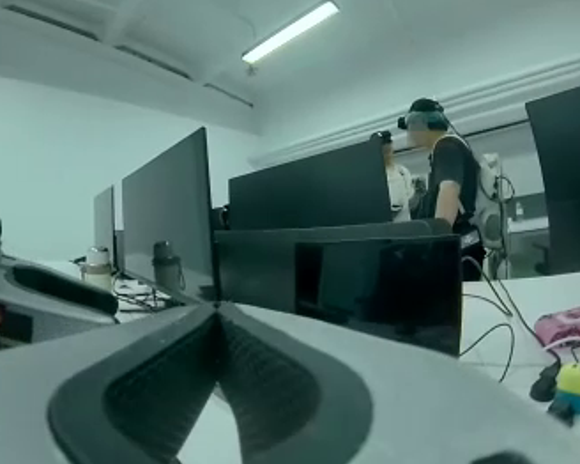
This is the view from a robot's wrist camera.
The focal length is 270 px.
Could you check which is nearer to the camera, pixel column 69, row 151 or pixel column 338, row 71? Answer: Pixel column 69, row 151.
Camera distance of pixel column 16, row 215? Answer: 1.75 m.
how far away is pixel column 82, row 30 from the camera in this shot Answer: 2.09 m.
What is the depth value of pixel column 23, row 61? Answer: 1.60 m.
Pixel column 2, row 13 or pixel column 200, row 89: which one is nearer the camera? Answer: Pixel column 2, row 13.
Please give distance of pixel column 69, row 151 from pixel column 23, row 61. Answer: 1.28 m.
How far is it from pixel column 16, row 215 over to pixel column 200, row 89? Answer: 3.28 m.
